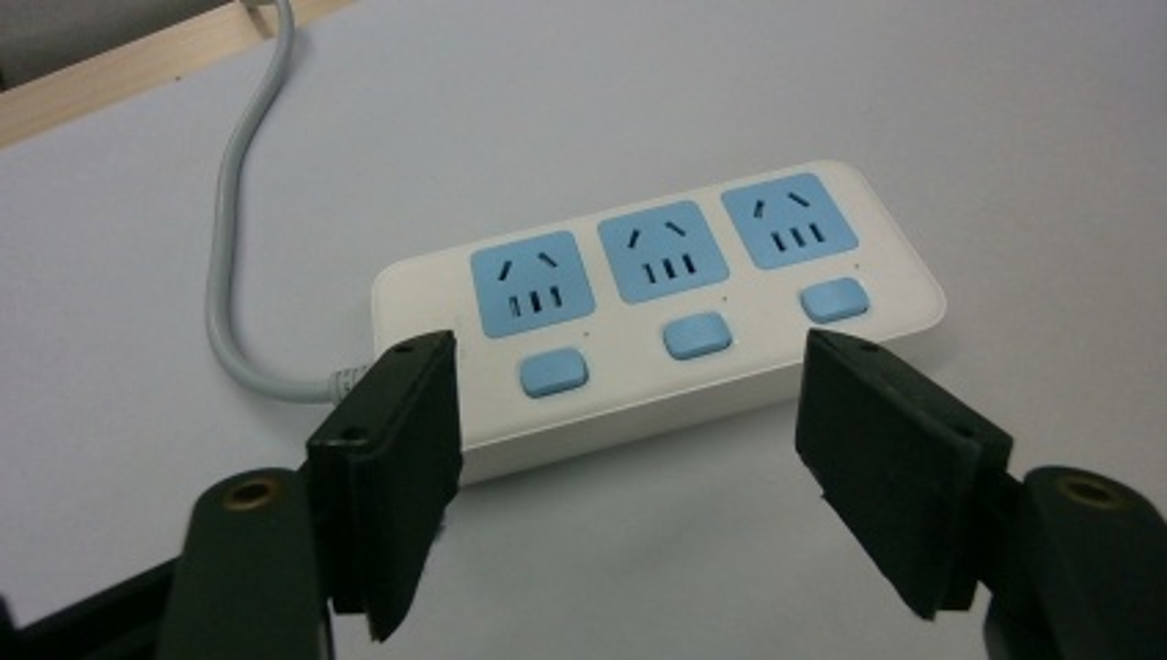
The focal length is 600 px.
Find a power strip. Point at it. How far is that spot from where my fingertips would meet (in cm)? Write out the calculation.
Where the fingertips would meet: at (637, 364), depth ≈ 11.2 cm
Power strip: at (628, 314), depth ≈ 17.6 cm
Forward = object depth − fingertip depth = 17.6 − 11.2 = 6.4 cm
Right of the fingertips ≈ 0.3 cm
Down from the fingertips ≈ -1.1 cm
Distance = √(forward² + right² + down²) = √(6.4² + 0.3² + (-1.1)²) = 6.5 cm
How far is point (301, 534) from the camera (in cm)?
6.1
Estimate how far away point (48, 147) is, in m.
0.285
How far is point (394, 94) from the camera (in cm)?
28.6
